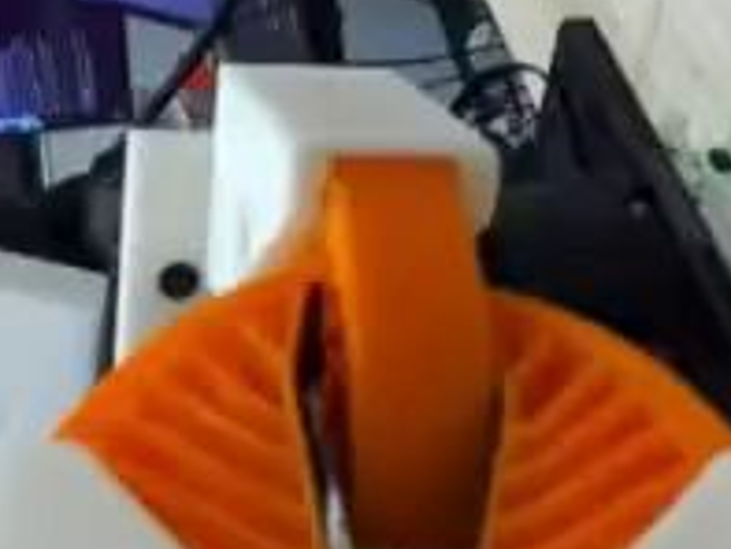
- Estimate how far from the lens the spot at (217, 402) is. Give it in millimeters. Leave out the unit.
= 172
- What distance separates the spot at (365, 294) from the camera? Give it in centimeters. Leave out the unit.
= 18.0
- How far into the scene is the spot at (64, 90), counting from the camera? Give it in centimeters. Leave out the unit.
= 253.9
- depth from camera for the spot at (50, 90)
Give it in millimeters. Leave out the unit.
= 2532
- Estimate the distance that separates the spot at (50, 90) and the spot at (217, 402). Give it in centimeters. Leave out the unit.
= 245.4
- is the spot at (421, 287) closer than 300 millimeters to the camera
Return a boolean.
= True
